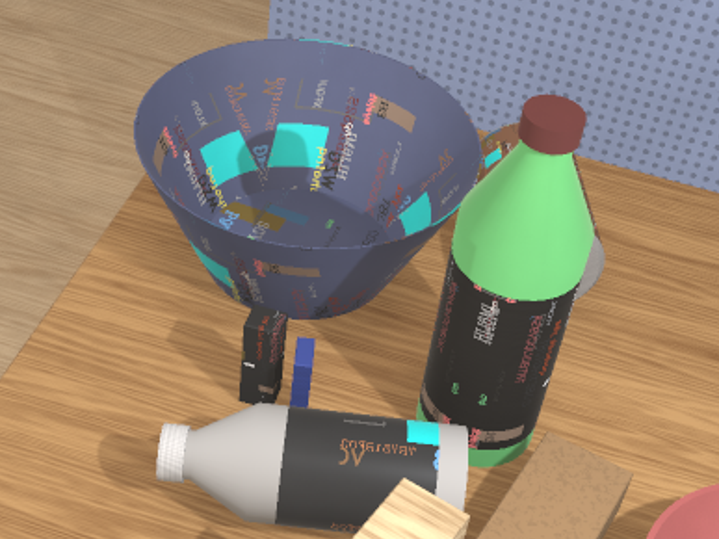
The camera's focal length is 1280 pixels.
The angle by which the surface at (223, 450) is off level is 41 deg.
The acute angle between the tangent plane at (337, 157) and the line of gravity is 25 deg.
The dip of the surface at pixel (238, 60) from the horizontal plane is 67 deg.
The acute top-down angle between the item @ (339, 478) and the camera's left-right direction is 3 deg.
